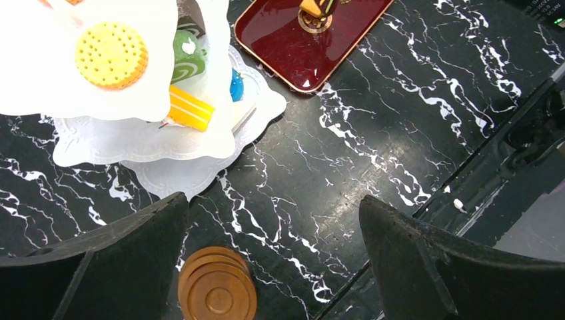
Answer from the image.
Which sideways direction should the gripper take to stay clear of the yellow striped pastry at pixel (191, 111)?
right
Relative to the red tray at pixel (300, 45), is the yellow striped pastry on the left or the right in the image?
left
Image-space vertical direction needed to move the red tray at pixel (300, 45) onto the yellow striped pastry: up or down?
down
